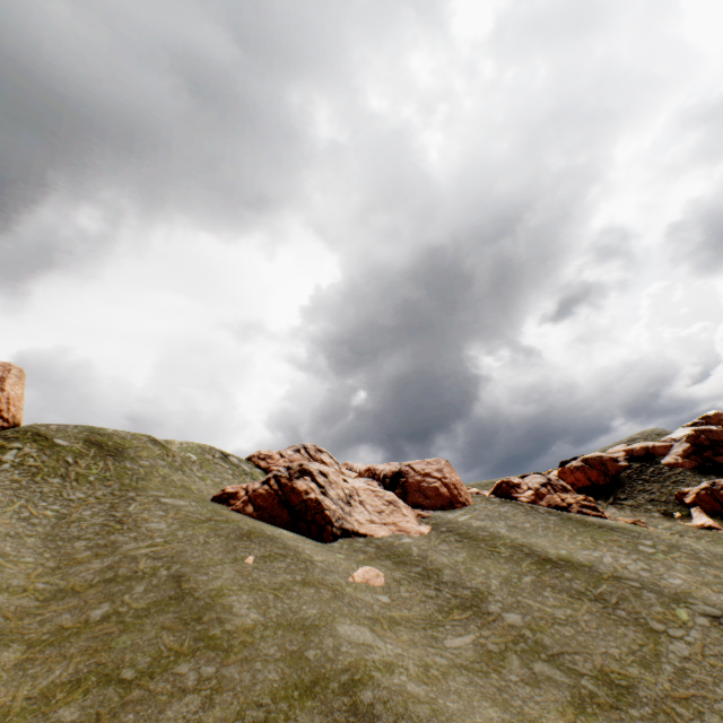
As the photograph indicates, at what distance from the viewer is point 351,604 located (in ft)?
58.3

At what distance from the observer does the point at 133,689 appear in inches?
455

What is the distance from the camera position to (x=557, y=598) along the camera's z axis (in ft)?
64.6

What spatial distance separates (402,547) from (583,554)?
1230 cm

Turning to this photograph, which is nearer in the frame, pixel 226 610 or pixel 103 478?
pixel 226 610

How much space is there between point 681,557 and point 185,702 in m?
30.8

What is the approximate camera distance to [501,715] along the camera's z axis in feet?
40.2

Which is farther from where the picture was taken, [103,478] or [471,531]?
[103,478]

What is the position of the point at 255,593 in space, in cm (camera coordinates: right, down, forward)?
(-502, 1103, 1717)

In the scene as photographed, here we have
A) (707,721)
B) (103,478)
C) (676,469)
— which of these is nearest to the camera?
(707,721)

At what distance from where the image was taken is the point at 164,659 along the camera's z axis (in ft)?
42.0

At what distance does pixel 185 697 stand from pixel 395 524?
21.1 m

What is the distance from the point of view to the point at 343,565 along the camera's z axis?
22.9 meters

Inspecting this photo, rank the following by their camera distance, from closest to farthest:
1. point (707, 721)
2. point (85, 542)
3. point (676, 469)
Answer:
point (707, 721) < point (85, 542) < point (676, 469)

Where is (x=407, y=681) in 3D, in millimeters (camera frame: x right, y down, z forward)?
(1635, 11448, 12922)

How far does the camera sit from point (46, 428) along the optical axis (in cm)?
3794

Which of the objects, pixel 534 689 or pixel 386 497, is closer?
pixel 534 689

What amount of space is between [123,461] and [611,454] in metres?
63.0

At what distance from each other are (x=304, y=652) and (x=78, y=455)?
31286mm

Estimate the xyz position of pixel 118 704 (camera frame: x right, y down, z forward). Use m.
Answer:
(-7.42, 10.46, 11.02)

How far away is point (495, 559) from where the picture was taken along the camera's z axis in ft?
80.1

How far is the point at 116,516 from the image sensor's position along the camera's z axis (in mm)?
25516

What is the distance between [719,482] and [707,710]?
3683 centimetres
